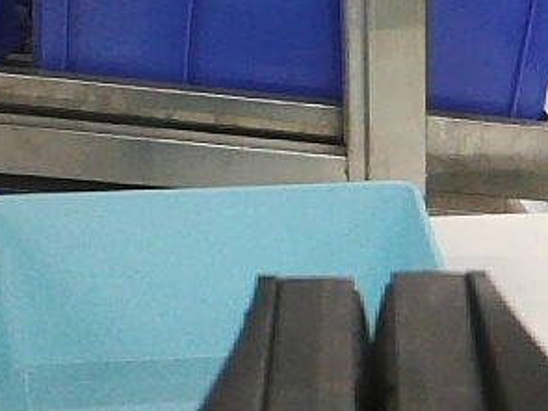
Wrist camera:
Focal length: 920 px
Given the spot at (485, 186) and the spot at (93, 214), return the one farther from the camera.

The spot at (485, 186)

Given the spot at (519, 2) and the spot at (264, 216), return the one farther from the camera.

The spot at (519, 2)

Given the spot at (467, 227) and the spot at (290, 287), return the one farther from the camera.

The spot at (467, 227)

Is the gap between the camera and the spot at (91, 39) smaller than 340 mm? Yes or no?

No

